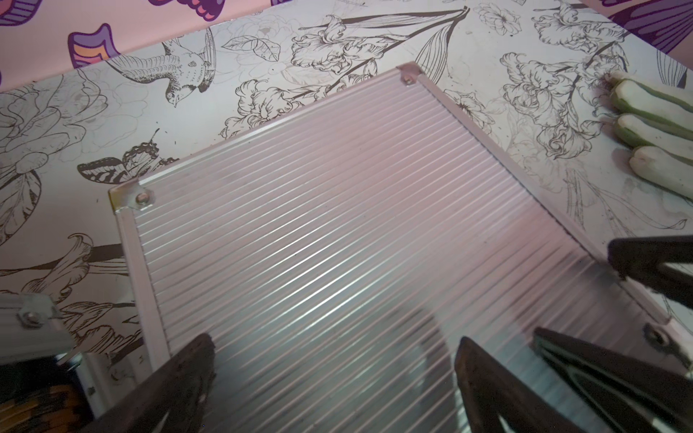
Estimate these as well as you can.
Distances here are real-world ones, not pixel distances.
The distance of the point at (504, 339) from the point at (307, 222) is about 0.10m.
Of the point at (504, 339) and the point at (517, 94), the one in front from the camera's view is the point at (504, 339).
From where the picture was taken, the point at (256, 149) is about 0.14m away.
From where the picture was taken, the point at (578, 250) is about 0.13m away.
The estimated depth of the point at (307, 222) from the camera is 0.12m.
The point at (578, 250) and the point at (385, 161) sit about 0.11m from each other.
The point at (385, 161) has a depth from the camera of 0.14m.
